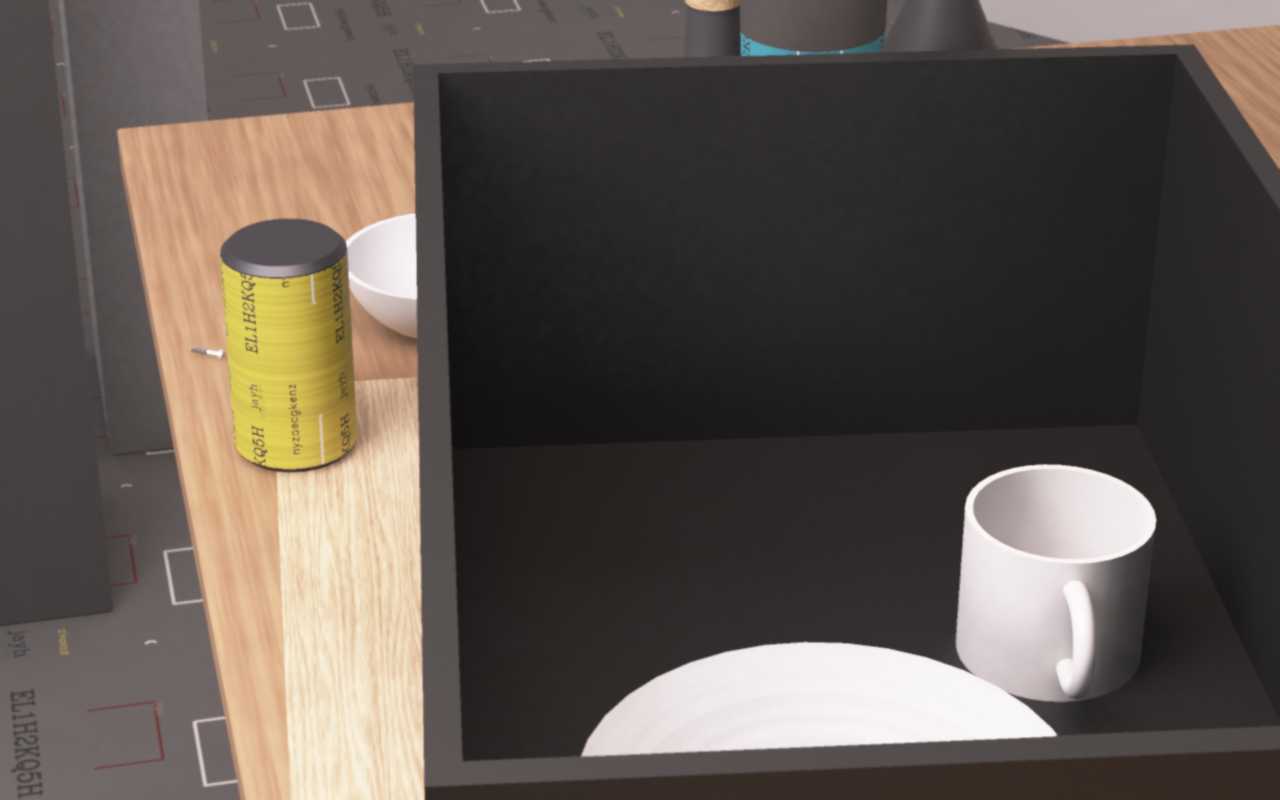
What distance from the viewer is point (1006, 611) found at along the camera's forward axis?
1263mm

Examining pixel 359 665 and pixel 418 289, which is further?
pixel 359 665

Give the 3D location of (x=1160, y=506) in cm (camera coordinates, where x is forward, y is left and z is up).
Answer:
(143.0, -27.1, -5.5)

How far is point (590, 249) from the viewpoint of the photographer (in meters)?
1.428

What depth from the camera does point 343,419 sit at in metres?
1.461

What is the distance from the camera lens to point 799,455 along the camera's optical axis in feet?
4.839

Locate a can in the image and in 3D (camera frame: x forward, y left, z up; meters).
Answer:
(289, 344), at (1.421, 0.181, 0.029)

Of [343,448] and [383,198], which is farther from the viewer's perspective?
[383,198]

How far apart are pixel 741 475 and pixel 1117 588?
26.4 centimetres

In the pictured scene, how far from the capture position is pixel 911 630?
4.357 ft

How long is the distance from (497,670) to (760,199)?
0.961 feet

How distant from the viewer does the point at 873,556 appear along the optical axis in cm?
138.6

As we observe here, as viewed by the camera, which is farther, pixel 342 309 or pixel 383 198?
pixel 383 198

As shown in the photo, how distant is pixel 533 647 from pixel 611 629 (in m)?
0.040

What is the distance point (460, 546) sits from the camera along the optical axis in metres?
1.393

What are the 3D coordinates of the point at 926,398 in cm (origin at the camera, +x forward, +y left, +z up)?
(148.7, -15.5, 0.1)

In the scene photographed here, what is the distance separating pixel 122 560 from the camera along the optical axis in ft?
9.593

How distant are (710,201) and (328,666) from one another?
0.316 metres
